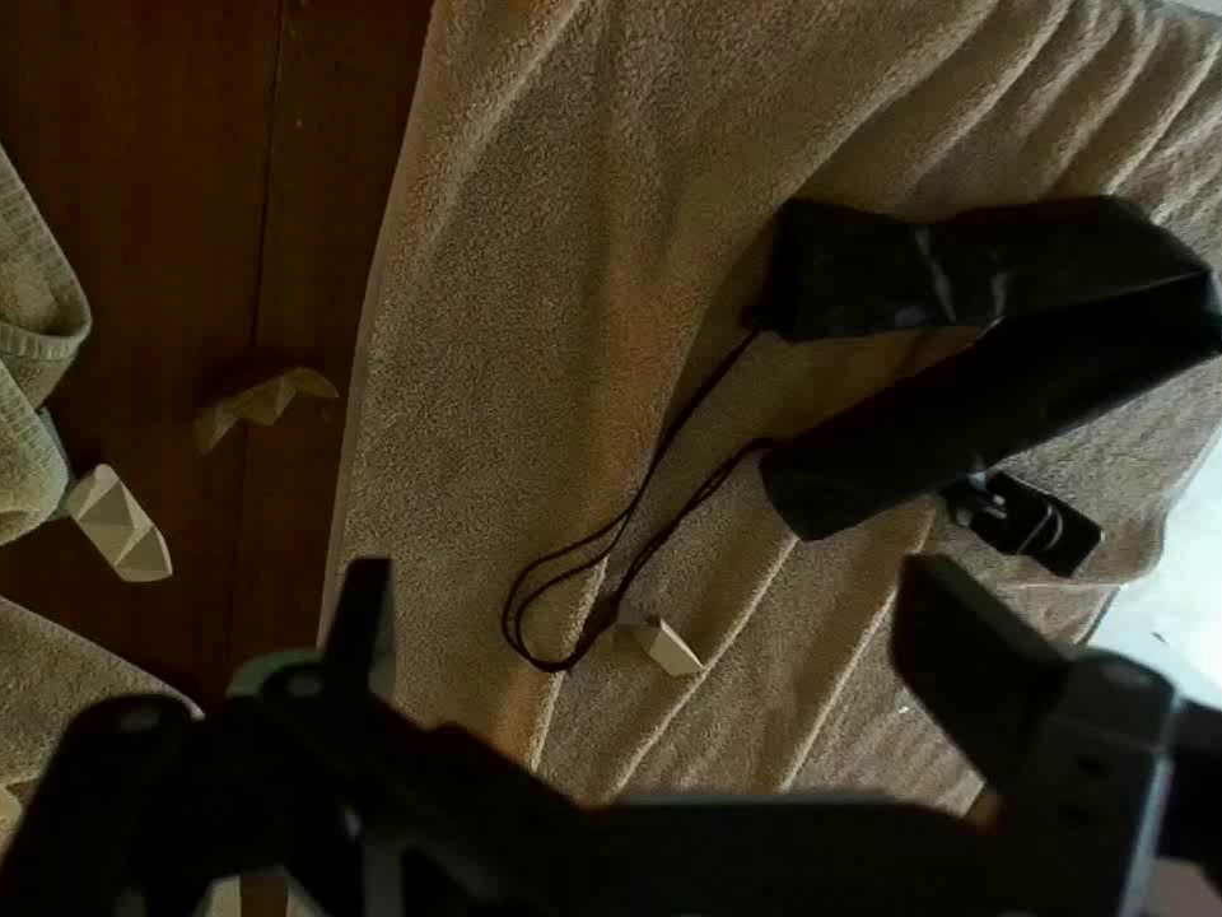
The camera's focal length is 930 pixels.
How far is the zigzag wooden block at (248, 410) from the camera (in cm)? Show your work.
True size ≈ 7.2 cm
Edges: (193, 433), (326, 378)
Apparent size = sqrt((326 - 193)^2 + (433 - 378)^2) = 144 px
Depth = focal length * true size / apparent size = 930 * 7.2 / 144 = 46.5 cm
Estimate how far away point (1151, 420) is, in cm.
67.8
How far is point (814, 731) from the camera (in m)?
0.737
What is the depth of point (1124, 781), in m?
0.089
